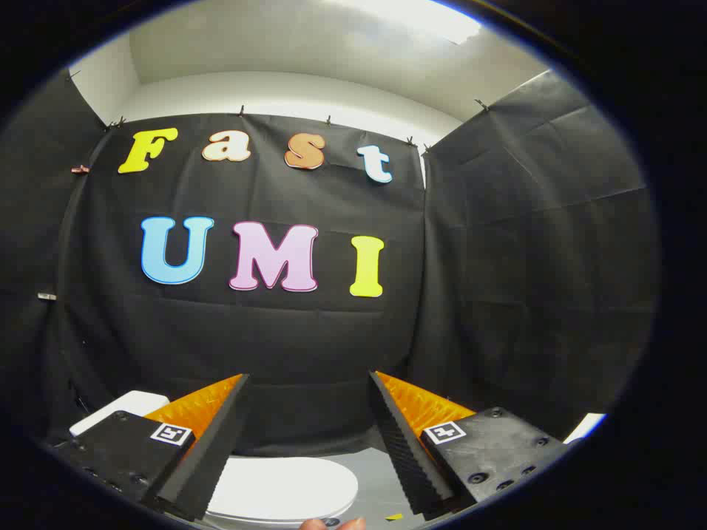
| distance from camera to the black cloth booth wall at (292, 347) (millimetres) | 858 |
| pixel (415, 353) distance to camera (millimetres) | 1094 |
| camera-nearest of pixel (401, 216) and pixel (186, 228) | pixel (186, 228) |
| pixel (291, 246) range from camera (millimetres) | 942 |
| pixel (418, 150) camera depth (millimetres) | 1468 |
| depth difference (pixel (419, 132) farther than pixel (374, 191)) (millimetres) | 359 |
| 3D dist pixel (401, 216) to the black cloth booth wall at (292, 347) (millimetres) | 884 |
